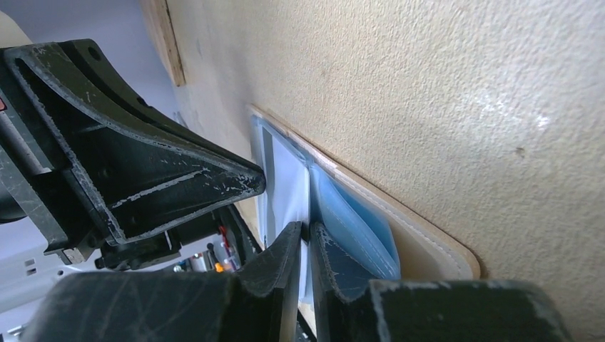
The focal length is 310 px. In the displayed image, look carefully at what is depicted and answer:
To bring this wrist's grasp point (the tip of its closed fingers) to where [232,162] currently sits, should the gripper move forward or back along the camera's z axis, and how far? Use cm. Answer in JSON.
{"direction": "forward", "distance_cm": 2.4}

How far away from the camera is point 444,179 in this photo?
7.5 cm

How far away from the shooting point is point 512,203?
6.1 cm

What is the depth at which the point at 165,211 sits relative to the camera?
174mm

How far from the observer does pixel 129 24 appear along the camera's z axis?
20.96 inches

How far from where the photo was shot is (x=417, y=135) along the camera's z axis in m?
0.078

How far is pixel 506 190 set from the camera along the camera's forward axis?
62 millimetres

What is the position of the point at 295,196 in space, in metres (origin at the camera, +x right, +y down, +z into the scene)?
(-0.006, 0.010, 0.151)

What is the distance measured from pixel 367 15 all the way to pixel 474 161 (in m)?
0.046

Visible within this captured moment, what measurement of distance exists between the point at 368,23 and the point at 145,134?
0.118 meters

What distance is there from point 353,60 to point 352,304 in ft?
0.236

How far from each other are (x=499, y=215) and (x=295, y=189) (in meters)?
0.097

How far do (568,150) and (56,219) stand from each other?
0.185m

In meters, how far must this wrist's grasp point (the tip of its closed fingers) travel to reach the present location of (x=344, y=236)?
0.031

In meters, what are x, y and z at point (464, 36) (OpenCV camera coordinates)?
(0.030, -0.027, 0.059)

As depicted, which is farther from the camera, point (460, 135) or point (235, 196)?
point (235, 196)

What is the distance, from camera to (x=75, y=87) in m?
0.134

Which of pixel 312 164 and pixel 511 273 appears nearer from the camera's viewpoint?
pixel 511 273

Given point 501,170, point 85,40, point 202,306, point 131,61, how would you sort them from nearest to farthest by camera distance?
point 202,306 < point 501,170 < point 85,40 < point 131,61

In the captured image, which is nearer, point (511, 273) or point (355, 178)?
point (511, 273)

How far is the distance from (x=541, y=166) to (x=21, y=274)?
46.1cm

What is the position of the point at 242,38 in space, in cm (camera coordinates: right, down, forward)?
(-3.6, -7.5, 16.7)

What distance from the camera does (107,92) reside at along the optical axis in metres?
0.155

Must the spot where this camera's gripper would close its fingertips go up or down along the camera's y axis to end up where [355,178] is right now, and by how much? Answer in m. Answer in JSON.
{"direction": "up", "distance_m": 0.025}

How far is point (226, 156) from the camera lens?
17.4cm

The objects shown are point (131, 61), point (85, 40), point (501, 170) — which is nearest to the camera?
point (501, 170)

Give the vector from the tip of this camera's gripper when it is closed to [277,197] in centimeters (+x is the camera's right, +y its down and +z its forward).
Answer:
(-1.5, -1.4, 2.6)
